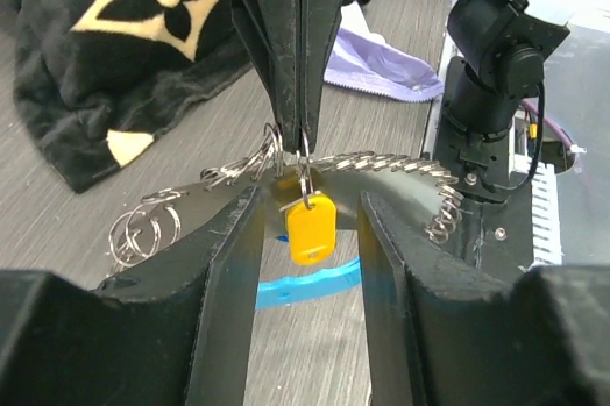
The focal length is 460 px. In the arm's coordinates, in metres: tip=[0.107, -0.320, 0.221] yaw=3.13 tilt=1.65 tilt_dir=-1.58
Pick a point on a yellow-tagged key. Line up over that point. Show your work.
Yellow-tagged key: pixel (311, 228)
Going straight down, the gripper lands at: (288, 388)
Error right in the picture ≈ 0.004 m
Error up in the picture ≈ 0.019 m
Picture right, in the arm's axes = (cos(yaw), sin(yaw)) = (cos(3.13), sin(3.13)) = (-1.000, 0.012)
Picture up, in the arm's axes = (-sin(yaw), cos(yaw)) = (-0.012, -1.000)
Move = error right * picture right + error up * picture up = 0.004 * (-1.000, 0.012) + 0.019 * (-0.012, -1.000) = (-0.004, -0.019) m
Target = tip + move = (0.107, -0.320) + (-0.004, -0.019) = (0.103, -0.339) m
Distance to move = sqrt((-0.004)^2 + (-0.019)^2) = 0.019 m
Lined up to begin with (within 0.02 m)? 0.019 < 0.02, so yes
